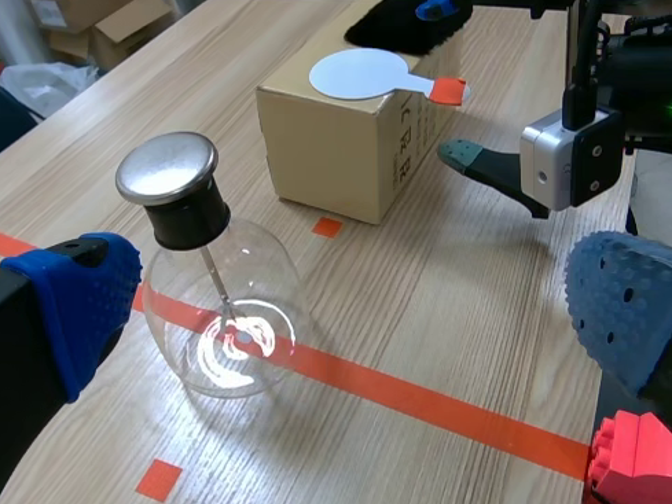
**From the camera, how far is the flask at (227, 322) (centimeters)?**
29.4 cm

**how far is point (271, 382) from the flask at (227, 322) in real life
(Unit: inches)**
2.4 in

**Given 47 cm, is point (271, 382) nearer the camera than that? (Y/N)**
Y

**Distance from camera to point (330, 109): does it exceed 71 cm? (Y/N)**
N

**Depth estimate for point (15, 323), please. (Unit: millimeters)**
79 mm

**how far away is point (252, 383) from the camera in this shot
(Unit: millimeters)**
323 mm

